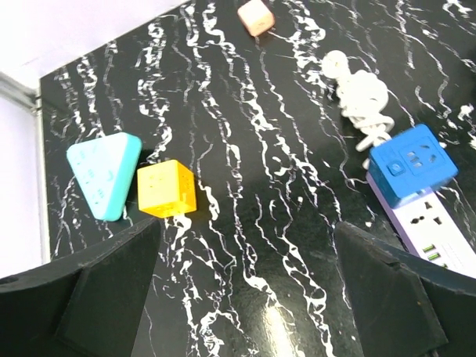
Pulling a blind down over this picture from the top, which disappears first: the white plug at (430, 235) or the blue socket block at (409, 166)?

the blue socket block

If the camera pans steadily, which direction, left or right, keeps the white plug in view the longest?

right

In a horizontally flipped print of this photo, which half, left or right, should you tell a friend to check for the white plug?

left

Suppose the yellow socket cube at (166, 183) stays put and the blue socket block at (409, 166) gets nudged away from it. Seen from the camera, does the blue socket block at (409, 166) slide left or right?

right

